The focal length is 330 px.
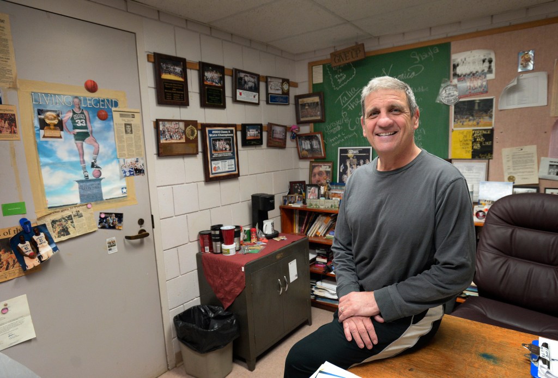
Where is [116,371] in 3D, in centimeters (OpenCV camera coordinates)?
(-107, 120, 216)

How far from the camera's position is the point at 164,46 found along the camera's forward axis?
236cm

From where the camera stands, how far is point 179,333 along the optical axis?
234cm

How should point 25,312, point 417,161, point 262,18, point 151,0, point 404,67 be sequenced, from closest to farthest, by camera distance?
point 417,161 → point 25,312 → point 151,0 → point 262,18 → point 404,67

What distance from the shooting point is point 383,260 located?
129 cm

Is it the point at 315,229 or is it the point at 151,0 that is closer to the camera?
the point at 151,0

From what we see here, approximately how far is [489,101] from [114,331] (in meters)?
3.29

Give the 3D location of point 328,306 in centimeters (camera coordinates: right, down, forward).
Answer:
(49, 117, 328)

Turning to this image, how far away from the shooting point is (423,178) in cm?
123

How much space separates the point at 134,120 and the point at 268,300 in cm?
162

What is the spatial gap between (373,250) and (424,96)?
2.20 meters

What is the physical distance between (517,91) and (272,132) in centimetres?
208

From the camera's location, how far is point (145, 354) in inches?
91.4

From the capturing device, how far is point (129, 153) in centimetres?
220

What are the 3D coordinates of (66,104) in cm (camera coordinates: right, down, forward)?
(-122, -48, 188)

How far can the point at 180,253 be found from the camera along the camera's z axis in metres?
2.54

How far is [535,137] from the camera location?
2.55m

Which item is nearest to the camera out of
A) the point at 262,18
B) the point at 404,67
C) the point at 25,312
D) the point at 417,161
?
the point at 417,161

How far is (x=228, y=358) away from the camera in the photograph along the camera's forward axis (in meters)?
2.36

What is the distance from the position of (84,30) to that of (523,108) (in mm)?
3143

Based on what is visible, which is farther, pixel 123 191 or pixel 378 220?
pixel 123 191

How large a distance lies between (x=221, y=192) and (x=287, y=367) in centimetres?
175

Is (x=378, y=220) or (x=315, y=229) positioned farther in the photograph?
(x=315, y=229)
